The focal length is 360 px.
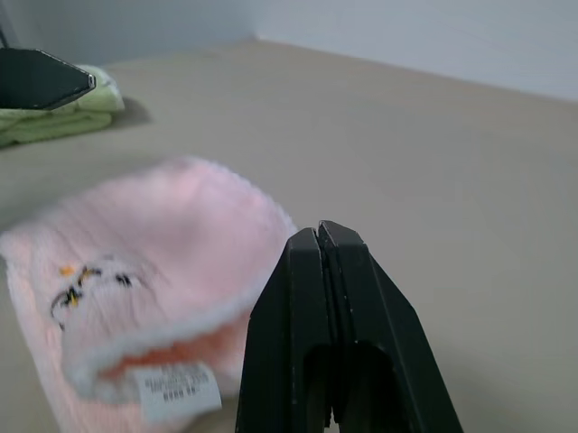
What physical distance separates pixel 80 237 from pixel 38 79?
8.2 cm

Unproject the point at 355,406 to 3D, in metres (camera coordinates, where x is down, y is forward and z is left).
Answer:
(0.034, 0.062, -0.013)

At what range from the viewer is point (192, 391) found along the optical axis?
0.121 m

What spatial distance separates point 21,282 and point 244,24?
2.666ft

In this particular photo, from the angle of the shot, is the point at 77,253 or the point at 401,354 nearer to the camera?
the point at 401,354

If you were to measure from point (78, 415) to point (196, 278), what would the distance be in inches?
2.80

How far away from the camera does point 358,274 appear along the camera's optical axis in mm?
68

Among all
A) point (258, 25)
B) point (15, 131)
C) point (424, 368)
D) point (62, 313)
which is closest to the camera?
point (424, 368)

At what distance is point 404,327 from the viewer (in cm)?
6.2

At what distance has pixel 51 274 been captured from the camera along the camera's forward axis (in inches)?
7.01

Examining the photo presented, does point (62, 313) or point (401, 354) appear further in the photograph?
point (62, 313)

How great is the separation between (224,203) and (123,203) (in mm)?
67

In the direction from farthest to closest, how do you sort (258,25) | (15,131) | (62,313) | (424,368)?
(258,25) → (15,131) → (62,313) → (424,368)

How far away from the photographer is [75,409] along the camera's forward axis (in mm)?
133

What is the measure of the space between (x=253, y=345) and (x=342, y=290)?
1.9 cm

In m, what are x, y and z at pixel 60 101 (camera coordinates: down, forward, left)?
(-0.054, 0.165, 0.105)

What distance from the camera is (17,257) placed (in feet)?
0.637

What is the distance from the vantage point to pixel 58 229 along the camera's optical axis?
199 mm

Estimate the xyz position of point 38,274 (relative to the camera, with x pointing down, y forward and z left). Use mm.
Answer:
(30, 181, 126)

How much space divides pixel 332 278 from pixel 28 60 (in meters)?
0.179

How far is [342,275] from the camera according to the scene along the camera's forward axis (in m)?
0.068

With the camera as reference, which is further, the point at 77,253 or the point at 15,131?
the point at 15,131

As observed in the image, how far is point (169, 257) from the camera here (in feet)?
0.633
